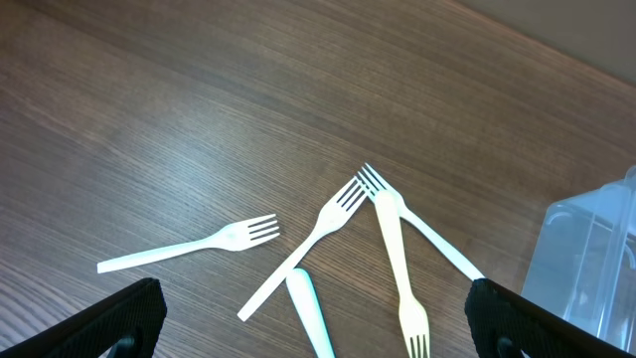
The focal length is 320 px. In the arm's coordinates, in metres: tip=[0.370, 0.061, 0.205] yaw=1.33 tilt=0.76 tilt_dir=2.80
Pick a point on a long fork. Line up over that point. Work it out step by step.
Long fork: at (341, 207)
Spot straight below the gripper: (295, 282)
Error right in the image ≈ 0.045 m
Error up in the image ≈ 0.074 m
Image right, in the arm's axes = (cos(yaw), sin(yaw)) = (cos(1.33), sin(1.33)) = (0.238, 0.971)
Image up, in the arm's axes = (-sin(yaw), cos(yaw)) = (-0.971, 0.238)
Move = error right × image right + error up × image up = 0.045 × (0.238, 0.971) + 0.074 × (-0.971, 0.238) = (-0.061, 0.061) m
Target = tip + move = (0.370, 0.061) + (-0.061, 0.061) = (0.309, 0.122) m
Length of the move = √((-0.061)² + 0.061²) = 0.086 m
Already lined up (within 0.02 m)? 0.086 ≥ 0.02, so no
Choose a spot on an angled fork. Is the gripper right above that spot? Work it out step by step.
Angled fork: at (241, 235)
Spot straight below the gripper: (295, 282)
Error right in the image ≈ -0.052 m
Error up in the image ≈ 0.044 m
Image right, in the arm's axes = (cos(yaw), sin(yaw)) = (cos(1.33), sin(1.33)) = (0.238, 0.971)
Image up, in the arm's axes = (-sin(yaw), cos(yaw)) = (-0.971, 0.238)
Move = error right × image right + error up × image up = -0.052 × (0.238, 0.971) + 0.044 × (-0.971, 0.238) = (-0.055, -0.040) m
Target = tip + move = (0.370, 0.061) + (-0.055, -0.040) = (0.315, 0.021) m
Length of the move = √((-0.055)² + (-0.040)²) = 0.068 m
Lined up (within 0.02 m)? 0.068 ≥ 0.02, so no
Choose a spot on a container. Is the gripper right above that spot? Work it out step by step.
Container: at (579, 283)
Spot straight below the gripper: (295, 282)
Error right in the image ≈ 0.231 m
Error up in the image ≈ 0.000 m
Image right, in the arm's axes = (cos(yaw), sin(yaw)) = (cos(1.33), sin(1.33)) = (0.238, 0.971)
Image up, in the arm's axes = (-sin(yaw), cos(yaw)) = (-0.971, 0.238)
Move = error right × image right + error up × image up = 0.231 × (0.238, 0.971) + 0.000 × (-0.971, 0.238) = (0.055, 0.224) m
Target = tip + move = (0.370, 0.061) + (0.055, 0.224) = (0.425, 0.285) m
Length of the move = √(0.055² + 0.224²) = 0.231 m
Lined up (within 0.02 m)? 0.231 ≥ 0.02, so no
